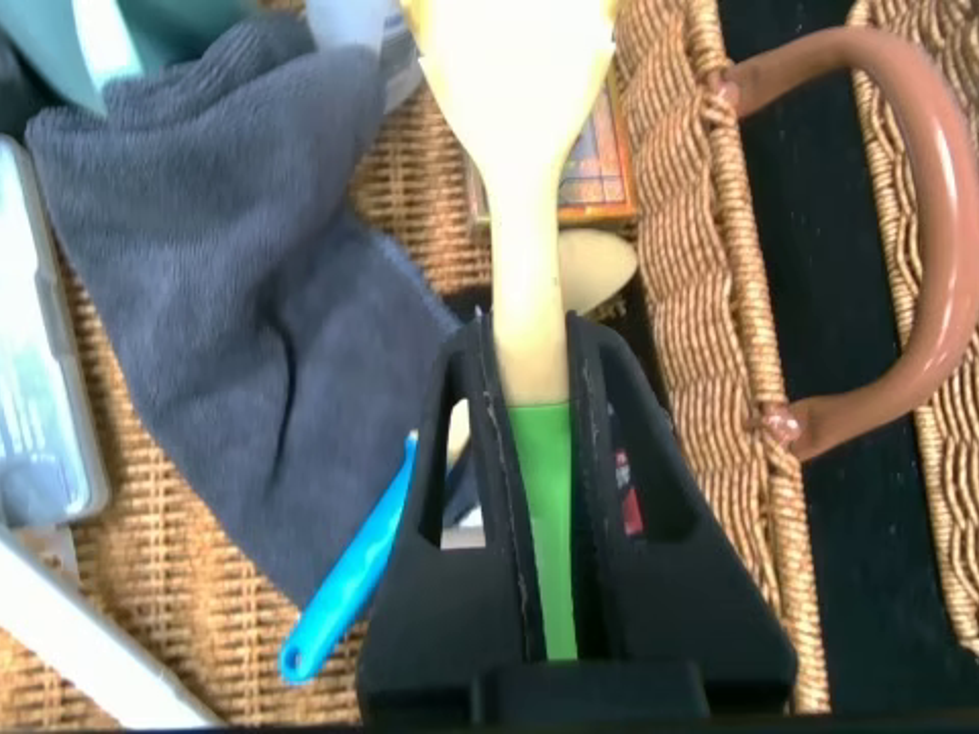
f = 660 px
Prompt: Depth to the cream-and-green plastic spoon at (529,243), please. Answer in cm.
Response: The camera is 10.9 centimeters from the cream-and-green plastic spoon at (529,243).

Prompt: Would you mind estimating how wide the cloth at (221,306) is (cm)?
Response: It's about 9.1 centimeters across.

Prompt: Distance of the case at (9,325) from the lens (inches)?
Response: About 8.0 inches from the camera.

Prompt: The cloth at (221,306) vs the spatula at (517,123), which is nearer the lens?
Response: The spatula, it seems.

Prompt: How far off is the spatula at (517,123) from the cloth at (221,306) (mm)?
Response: ~100 millimeters

